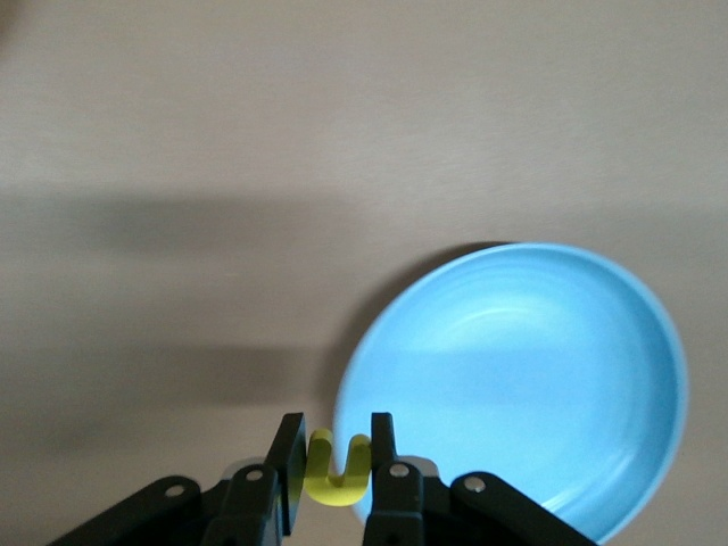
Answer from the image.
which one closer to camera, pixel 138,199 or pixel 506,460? Pixel 138,199
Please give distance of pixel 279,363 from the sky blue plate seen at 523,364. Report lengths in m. Around 0.140 m
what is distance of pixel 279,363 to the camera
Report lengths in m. Around 0.244 m
